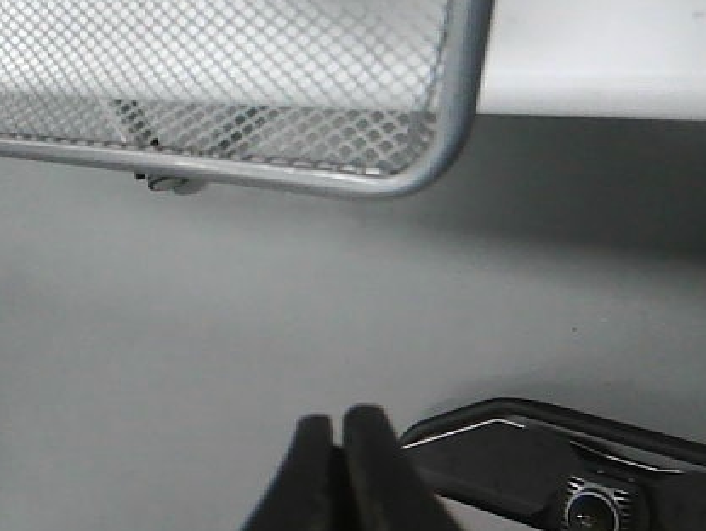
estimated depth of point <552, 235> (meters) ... 1.02
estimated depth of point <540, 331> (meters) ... 1.03
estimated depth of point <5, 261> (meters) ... 1.52
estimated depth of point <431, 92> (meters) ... 0.17
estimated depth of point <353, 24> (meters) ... 0.29
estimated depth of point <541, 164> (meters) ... 1.02
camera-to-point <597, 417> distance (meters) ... 0.98
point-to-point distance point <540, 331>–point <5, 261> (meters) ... 1.00
